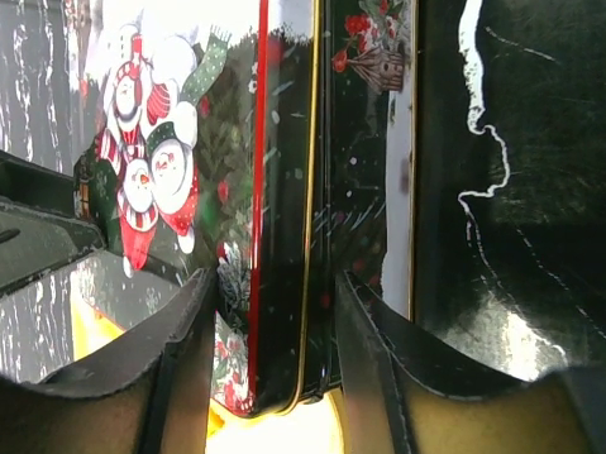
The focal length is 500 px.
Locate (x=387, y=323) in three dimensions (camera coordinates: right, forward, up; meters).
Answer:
(0.017, 0.101, -0.019)

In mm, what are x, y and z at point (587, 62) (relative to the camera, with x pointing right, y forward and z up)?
(76, 133, 44)

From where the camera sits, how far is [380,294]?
16.2 centimetres

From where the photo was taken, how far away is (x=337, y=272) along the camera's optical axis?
14.9cm

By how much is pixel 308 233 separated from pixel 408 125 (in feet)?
0.18

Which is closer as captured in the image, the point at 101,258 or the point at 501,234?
the point at 501,234

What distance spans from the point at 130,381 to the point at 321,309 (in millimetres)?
85

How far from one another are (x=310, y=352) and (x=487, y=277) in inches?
2.40

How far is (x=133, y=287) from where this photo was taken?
0.20 m

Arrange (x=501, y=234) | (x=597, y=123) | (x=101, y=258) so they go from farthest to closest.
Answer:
(x=101, y=258) → (x=501, y=234) → (x=597, y=123)

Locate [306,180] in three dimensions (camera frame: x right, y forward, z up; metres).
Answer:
(0.001, 0.140, 0.013)

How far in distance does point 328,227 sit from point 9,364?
0.71m

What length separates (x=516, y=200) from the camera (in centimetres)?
15.0

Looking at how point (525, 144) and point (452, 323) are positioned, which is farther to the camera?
point (452, 323)

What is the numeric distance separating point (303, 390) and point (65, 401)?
0.368ft

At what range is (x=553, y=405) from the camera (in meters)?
0.04

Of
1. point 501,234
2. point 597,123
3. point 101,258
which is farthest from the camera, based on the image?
point 101,258

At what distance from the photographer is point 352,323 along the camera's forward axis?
0.11 meters

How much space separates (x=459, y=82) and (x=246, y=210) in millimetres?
81

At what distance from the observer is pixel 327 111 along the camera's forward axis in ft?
0.47

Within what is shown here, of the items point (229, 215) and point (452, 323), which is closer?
point (229, 215)

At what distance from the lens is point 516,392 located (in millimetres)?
42

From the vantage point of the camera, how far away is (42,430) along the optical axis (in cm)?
4.5
